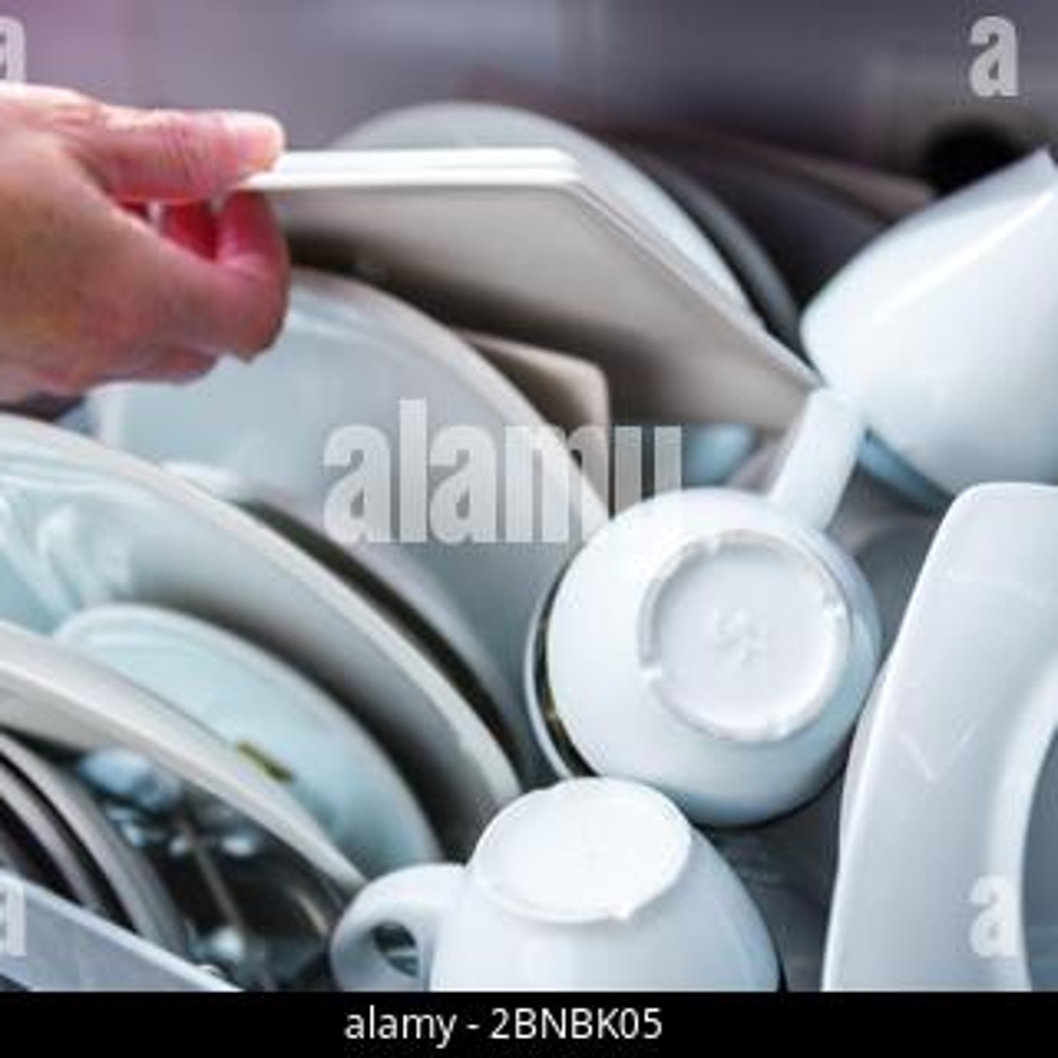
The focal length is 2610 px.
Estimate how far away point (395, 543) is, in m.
0.794
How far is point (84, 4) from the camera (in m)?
0.905
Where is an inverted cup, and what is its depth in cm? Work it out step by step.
Location: (567, 907)
Opposite edges: (335, 930), (748, 897)
Apparent span = sqrt((748 - 335)^2 + (930 - 897)^2) = 414 px
Physical span: about 10.5 cm
Depth = focal length * physical span / apparent span = 2610 * 10.5 / 414 = 66.2 cm
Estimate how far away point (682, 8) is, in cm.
88.5
